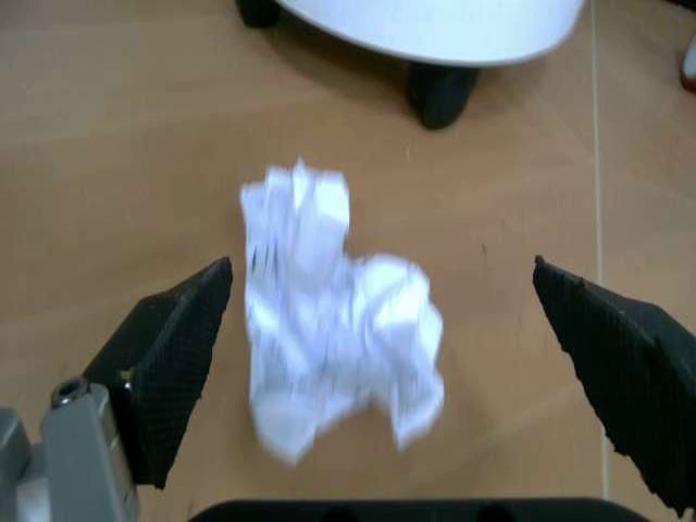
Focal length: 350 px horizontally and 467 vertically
Say which is more distant from the camera: the paper wad @ (332, 338) or the spot at pixel (219, 84).
(A) the paper wad @ (332, 338)
(B) the spot at pixel (219, 84)
-> B
Find the depth of the spot at pixel (496, 373).
(A) 11 cm
(B) 24 cm
-> B
Along the viewing direction, how far away is the spot at pixel (476, 44)?
(A) 14 cm
(B) 28 cm
(C) 56 cm
(D) 111 cm
-> B
What's the z-distance of the spot at pixel (348, 278) from the camera?
(A) 21 cm
(B) 13 cm
-> A
Who's closer to the camera, the spot at pixel (494, 212) or the spot at pixel (71, 224)?
(A) the spot at pixel (71, 224)
(B) the spot at pixel (494, 212)
-> A
Less than 13 cm between the lens and the spot at pixel (170, 256)?
(A) No
(B) Yes
-> A
The spot at pixel (71, 224) is how far from the spot at pixel (494, 212)?
(A) 161 cm
(B) 73 cm
(C) 33 cm
-> C
